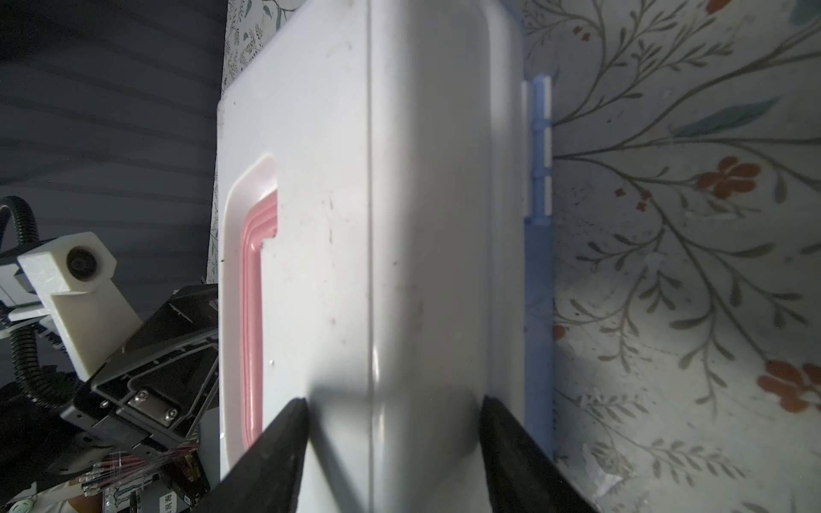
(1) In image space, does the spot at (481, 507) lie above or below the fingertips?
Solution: below
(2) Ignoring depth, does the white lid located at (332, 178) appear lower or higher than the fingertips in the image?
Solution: higher
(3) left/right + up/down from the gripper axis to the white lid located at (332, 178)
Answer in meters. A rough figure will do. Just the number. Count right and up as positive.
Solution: -0.02, 0.07
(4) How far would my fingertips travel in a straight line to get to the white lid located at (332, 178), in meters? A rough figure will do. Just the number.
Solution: 0.07
